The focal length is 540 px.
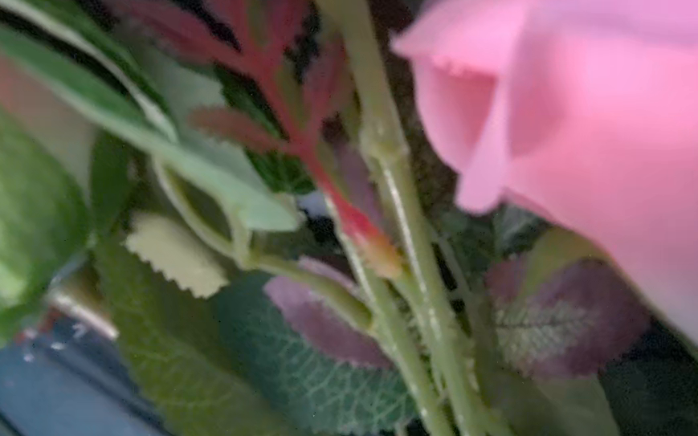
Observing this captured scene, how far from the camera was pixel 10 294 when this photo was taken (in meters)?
0.079

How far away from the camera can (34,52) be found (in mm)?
73

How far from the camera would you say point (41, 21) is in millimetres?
73

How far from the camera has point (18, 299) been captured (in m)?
0.080

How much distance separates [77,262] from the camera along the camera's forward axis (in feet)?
0.282

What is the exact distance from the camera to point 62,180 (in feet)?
0.255

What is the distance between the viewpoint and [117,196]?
8.7 centimetres
